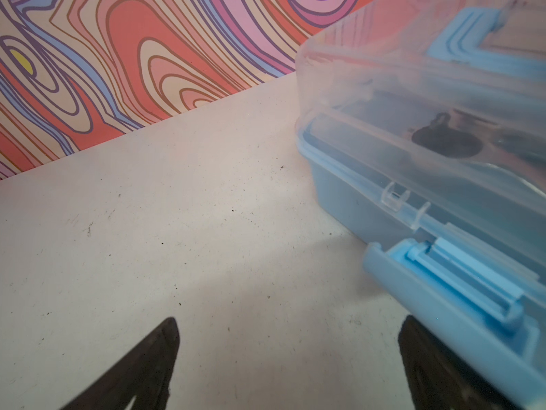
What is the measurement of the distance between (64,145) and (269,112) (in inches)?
16.39

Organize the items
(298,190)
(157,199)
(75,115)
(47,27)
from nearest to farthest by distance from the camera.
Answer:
(298,190)
(157,199)
(47,27)
(75,115)

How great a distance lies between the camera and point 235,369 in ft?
0.52

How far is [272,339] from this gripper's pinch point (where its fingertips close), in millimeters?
79

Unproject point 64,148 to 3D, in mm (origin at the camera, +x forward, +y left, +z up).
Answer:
(469, 403, 104)

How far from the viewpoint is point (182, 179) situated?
0.30m

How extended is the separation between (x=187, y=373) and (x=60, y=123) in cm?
49.3

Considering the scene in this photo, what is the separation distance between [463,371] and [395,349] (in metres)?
0.09

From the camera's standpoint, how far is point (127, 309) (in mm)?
211

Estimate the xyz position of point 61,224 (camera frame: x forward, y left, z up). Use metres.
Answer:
(0.317, 0.274, -0.023)

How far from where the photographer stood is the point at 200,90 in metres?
0.44

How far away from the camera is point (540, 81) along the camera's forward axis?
6.7 centimetres

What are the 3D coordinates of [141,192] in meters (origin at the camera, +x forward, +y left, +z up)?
(0.311, 0.172, 0.016)

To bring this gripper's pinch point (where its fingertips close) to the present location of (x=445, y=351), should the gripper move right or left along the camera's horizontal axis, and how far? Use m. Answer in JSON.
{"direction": "right", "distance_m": 0.050}

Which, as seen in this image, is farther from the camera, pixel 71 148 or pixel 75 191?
pixel 71 148

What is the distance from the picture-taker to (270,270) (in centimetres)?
19.4

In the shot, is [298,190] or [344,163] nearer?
[344,163]

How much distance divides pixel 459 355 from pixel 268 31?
467 millimetres

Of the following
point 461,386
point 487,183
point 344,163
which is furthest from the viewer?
point 344,163

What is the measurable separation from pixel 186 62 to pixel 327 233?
15.22 inches

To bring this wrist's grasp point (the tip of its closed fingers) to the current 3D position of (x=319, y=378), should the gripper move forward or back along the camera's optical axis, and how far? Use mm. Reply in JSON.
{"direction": "forward", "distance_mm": 48}

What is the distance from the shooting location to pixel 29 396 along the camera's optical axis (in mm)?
191

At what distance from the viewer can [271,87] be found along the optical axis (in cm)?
39.2

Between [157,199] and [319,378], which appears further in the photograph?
[157,199]

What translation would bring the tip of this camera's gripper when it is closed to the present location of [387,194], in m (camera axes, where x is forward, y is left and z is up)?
(0.020, -0.054, 0.055)

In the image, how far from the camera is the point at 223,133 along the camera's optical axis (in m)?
0.34

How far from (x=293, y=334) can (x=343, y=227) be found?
0.09m
